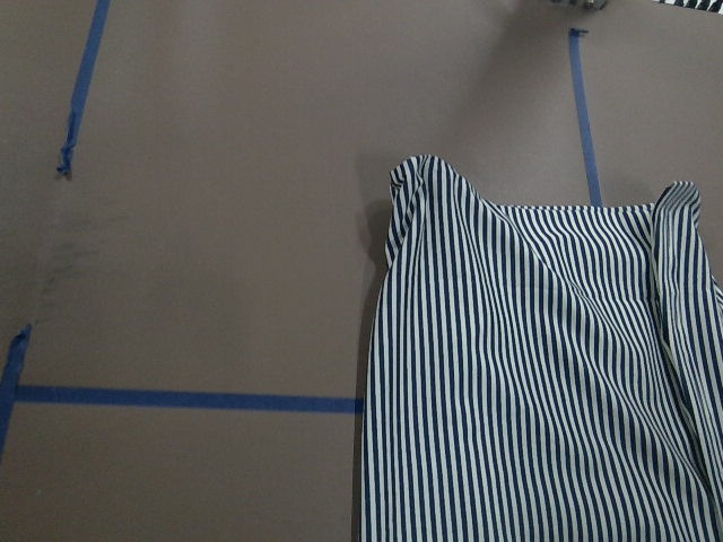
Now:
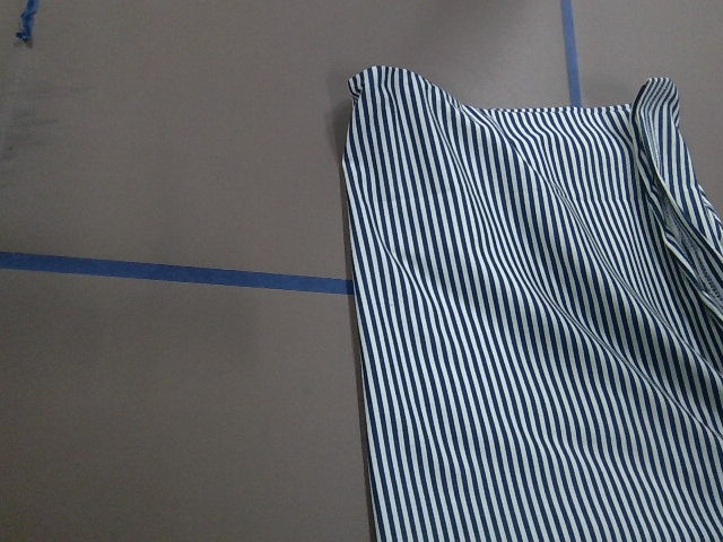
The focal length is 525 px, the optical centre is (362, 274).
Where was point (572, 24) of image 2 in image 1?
[589, 128]
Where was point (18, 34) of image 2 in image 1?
[58, 168]
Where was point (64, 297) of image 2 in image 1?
[103, 433]
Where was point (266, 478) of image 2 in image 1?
out of view
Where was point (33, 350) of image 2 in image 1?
[72, 491]
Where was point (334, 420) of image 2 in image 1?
out of view
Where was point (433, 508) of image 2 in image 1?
out of view
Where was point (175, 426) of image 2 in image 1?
out of view
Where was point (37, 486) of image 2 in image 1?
out of view
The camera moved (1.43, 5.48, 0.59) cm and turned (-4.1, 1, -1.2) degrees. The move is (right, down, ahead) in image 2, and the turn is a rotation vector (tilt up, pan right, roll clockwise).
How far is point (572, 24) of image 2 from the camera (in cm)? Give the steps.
Same point in image 1: (589, 128)
Lens distortion: small
Without the rotation = (589, 128) rotated by (4.1, -1, 1.2) degrees = (587, 93)
Parallax in y = 93 - 24 = 69 px
Pixels from centre = 93 - 274 = -181 px
Depth = (focal length * move down - pixels from centre * move ahead) / parallax = (525 * 5.48 - (-181) * 0.59) / 69 = (2877 - (-106.79)) / 69 = 2983.79 / 69 = 43.2 cm
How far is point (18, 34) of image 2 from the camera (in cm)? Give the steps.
Same point in image 1: (58, 168)
Lens distortion: small
Without the rotation = (58, 168) rotated by (4.1, -1, 1.2) degrees = (43, 120)
Parallax in y = 120 - 34 = 86 px
Pixels from centre = 120 - 274 = -154 px
Depth = (focal length * move down - pixels from centre * move ahead) / parallax = (525 * 5.48 - (-154) * 0.59) / 86 = (2877 - (-90.86)) / 86 = 2967.86 / 86 = 34.5 cm
